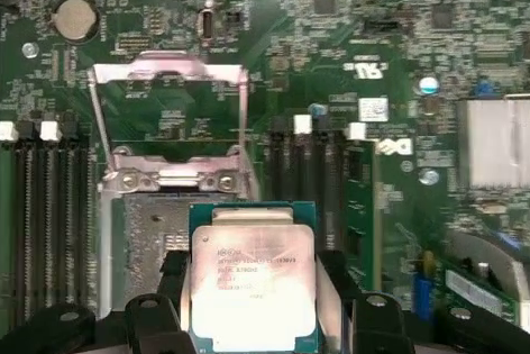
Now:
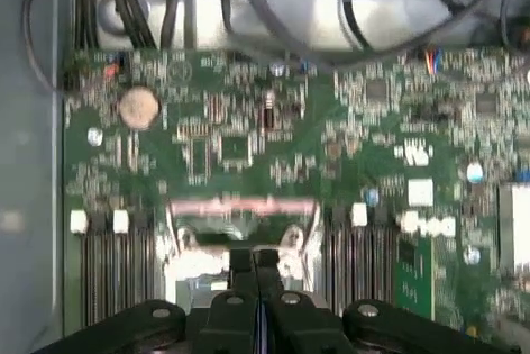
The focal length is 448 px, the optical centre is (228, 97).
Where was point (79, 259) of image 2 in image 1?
[10, 176]
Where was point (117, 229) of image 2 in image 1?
[45, 139]
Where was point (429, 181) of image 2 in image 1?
[382, 98]
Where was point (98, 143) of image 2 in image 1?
[33, 55]
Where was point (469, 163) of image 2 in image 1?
[424, 76]
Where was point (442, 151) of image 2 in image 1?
[396, 65]
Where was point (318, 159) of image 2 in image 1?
[263, 72]
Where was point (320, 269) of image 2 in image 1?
[265, 189]
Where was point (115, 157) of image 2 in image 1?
[51, 72]
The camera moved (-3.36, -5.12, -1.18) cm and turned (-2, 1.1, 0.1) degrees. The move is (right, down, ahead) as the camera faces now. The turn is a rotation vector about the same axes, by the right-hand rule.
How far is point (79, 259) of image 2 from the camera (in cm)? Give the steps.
In image 1: (10, 176)
Lens distortion: small
With the camera's turn undone = (10, 176) rotated by (2, -1.1, -0.1) degrees = (1, 161)
Parallax in y = 161 - 259 = -98 px
Pixels from centre = 161 - 97 = 64 px
Depth = (focal length · move down - pixels from centre · move ahead) / parallax = (448 · (-5.12) - 64 · (-1.18)) / (-98) = (-2293.76 - (-75.52)) / (-98) = -2218.24 / (-98) = 22.6 cm
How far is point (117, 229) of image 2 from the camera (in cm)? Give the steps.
In image 1: (45, 139)
Lens distortion: small
With the camera's turn undone = (45, 139) rotated by (2, -1.1, -0.1) degrees = (35, 124)
Parallax in y = 124 - 229 = -105 px
Pixels from centre = 124 - 97 = 27 px
Depth = (focal length · move down - pixels from centre · move ahead) / parallax = (448 · (-5.12) - 27 · (-1.18)) / (-105) = (-2293.76 - (-31.86)) / (-105) = -2261.9 / (-105) = 21.5 cm
